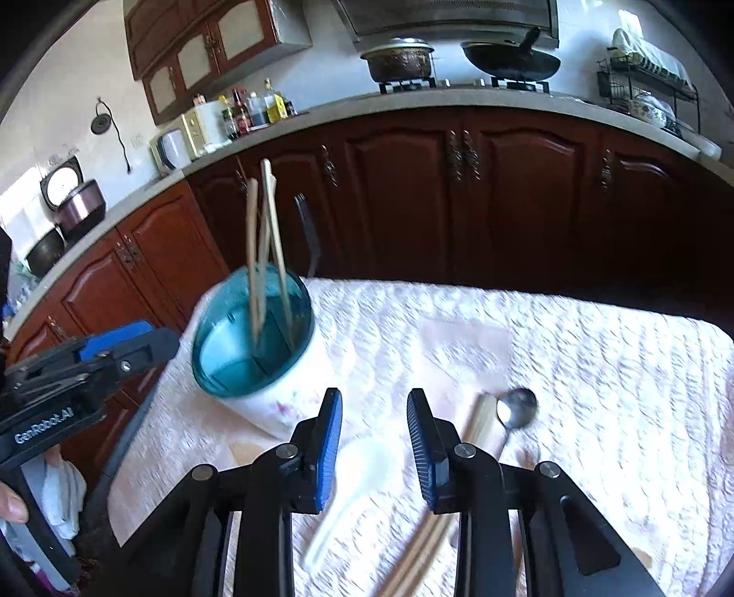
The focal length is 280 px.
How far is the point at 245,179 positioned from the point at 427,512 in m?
1.168

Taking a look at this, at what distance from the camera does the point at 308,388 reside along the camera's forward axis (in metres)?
0.216

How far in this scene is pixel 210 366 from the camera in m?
0.225

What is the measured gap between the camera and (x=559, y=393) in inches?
9.21

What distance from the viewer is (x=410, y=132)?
0.645 metres

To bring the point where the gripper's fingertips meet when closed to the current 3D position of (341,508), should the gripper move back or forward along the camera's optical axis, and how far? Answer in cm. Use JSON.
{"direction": "forward", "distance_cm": 8.2}

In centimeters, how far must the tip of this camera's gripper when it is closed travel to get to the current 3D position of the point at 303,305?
13.0

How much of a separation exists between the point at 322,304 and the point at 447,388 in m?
0.179

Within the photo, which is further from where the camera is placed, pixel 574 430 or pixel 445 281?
pixel 445 281

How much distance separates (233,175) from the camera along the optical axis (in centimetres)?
92.4

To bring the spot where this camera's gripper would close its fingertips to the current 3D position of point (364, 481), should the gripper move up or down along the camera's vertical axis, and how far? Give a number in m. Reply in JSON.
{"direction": "down", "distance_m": 0.102}

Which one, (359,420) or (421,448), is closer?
(421,448)

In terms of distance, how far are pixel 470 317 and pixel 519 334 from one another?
0.183ft

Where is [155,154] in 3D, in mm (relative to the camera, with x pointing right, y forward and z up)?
(-1290, 1089, 1035)

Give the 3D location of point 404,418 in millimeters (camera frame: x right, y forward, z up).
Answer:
(34, 264, -89)

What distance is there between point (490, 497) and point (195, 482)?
0.265 feet

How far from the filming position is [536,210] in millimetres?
667

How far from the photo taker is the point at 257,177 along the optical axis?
2.960 feet

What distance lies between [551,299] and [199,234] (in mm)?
1415

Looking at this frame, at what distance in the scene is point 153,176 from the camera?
3.815 ft

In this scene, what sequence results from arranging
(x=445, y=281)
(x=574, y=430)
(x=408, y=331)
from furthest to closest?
(x=445, y=281), (x=408, y=331), (x=574, y=430)

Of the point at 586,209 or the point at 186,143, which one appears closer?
the point at 586,209

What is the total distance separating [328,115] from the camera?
0.653 m

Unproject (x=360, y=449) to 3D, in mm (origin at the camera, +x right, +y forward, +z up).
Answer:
(-8, 251, -116)

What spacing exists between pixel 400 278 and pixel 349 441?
85.6 cm

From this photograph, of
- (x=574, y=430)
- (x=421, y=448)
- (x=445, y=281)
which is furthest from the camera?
(x=445, y=281)

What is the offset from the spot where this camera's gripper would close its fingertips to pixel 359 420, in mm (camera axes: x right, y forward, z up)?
(-11, 144, -58)
